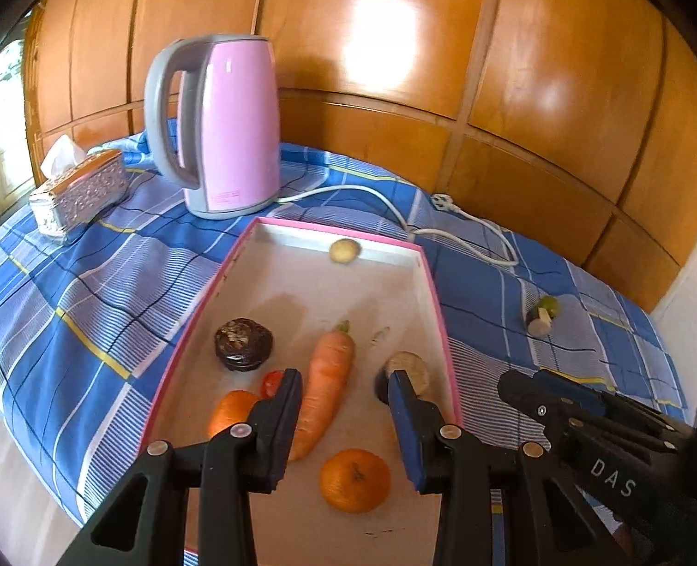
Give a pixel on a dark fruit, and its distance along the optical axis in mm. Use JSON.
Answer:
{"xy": [243, 344], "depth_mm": 180}

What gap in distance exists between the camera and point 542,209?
44.3cm

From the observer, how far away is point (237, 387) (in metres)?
0.18

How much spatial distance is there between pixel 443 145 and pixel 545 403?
0.45 m

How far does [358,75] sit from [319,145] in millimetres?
152

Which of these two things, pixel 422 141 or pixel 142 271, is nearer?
pixel 142 271

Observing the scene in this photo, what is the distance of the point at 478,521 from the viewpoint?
3.9 centimetres

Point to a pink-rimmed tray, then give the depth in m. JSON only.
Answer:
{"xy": [396, 303], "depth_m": 0.272}

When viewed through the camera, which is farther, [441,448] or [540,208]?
[540,208]

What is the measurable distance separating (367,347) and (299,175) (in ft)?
1.21

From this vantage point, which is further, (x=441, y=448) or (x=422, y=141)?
(x=422, y=141)

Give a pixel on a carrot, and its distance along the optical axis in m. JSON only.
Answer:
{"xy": [327, 377], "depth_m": 0.172}

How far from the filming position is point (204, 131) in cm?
25.9

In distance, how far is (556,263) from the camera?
419 millimetres

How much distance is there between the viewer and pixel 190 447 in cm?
6.6

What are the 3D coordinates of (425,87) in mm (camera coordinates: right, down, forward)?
(127, -326, 377)

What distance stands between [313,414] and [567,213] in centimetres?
57.6

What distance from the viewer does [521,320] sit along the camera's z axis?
0.986 ft

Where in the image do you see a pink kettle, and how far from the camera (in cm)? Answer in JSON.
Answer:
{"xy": [221, 128], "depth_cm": 26.6}

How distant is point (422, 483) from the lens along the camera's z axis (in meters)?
0.06

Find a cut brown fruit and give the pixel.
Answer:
(412, 372)

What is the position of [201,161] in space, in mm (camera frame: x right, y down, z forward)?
(-172, -147, 282)

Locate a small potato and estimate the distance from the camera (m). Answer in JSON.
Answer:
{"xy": [343, 251], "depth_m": 0.295}
